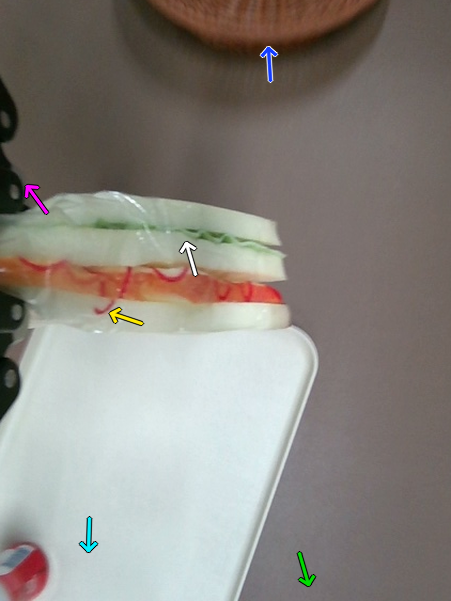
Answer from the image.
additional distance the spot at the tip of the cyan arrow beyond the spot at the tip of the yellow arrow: 222 millimetres
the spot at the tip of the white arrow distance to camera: 152 millimetres
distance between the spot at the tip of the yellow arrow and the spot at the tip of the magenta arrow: 349 millimetres
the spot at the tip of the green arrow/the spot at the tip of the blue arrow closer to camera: The spot at the tip of the green arrow
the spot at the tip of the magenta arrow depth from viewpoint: 423 millimetres
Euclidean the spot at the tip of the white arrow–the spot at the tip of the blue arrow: 375 millimetres
